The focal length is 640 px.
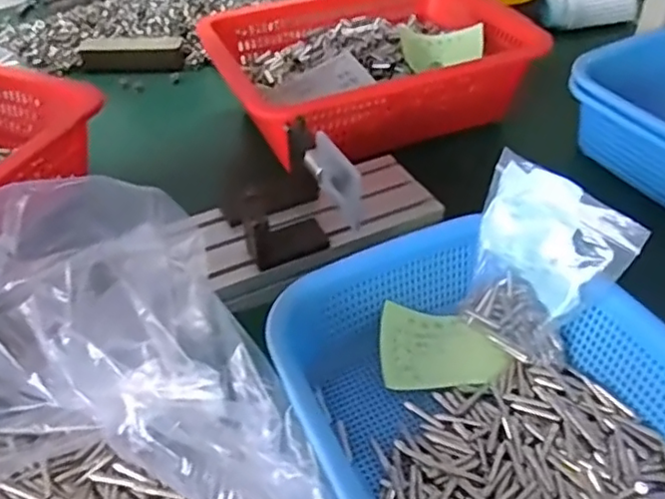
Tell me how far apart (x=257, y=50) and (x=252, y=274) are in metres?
0.312

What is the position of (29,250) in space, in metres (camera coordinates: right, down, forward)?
(-0.157, 0.001, 0.336)

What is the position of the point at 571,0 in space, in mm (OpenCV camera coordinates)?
(304, -316, 791)

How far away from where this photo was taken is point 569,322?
0.403m

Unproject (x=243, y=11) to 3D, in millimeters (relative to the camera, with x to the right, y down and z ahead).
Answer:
(-92, -248, 659)

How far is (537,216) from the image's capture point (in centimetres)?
39.0

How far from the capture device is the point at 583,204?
368 millimetres

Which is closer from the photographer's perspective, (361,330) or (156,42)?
(361,330)

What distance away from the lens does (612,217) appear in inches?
14.08

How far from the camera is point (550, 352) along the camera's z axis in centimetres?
41.6

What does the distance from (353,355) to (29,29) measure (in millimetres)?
632

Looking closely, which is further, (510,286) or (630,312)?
(510,286)

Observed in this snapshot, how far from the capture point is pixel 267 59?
67.5 cm

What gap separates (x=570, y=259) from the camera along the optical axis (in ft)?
1.248

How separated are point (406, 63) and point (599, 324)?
1.127ft

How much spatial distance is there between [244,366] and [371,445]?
98 millimetres

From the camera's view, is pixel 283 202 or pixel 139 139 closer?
pixel 283 202

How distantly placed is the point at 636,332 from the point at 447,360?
120mm

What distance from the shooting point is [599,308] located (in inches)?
15.42

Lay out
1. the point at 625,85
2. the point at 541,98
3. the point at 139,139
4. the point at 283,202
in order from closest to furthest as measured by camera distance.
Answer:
the point at 283,202
the point at 625,85
the point at 139,139
the point at 541,98

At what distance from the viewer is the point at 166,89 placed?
2.424 feet

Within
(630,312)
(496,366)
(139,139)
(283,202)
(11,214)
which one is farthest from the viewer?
(139,139)

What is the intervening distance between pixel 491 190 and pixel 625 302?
10.7cm
